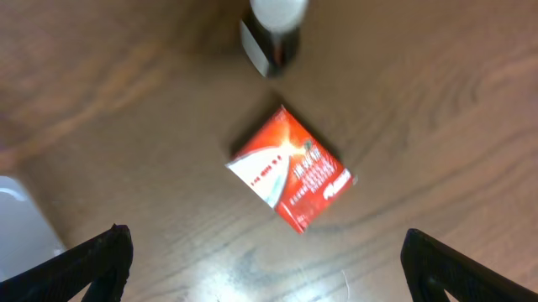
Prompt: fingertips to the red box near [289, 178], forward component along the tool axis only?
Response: 12.5 centimetres along the approach axis.

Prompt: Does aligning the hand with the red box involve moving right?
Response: yes

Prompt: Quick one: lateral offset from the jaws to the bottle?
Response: Close to 0.3 centimetres right.

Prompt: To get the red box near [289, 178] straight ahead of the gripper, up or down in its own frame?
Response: Move down.

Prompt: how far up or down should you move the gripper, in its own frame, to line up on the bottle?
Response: Roughly 7.0 centimetres up.

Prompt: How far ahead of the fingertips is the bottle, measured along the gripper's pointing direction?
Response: Close to 10.3 centimetres.

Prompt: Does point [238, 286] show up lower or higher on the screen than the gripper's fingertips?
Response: Point [238, 286] is lower in the image.

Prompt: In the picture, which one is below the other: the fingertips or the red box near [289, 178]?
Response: The fingertips appear below the red box near [289, 178] in the picture.

